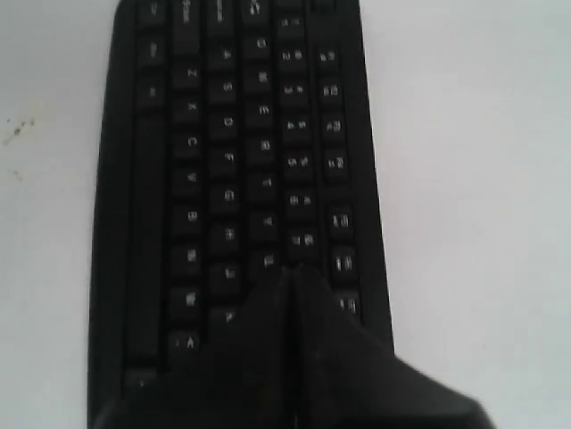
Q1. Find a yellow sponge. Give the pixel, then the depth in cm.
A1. yellow sponge not found

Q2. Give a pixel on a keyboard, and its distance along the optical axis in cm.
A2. [224, 162], 22.6 cm

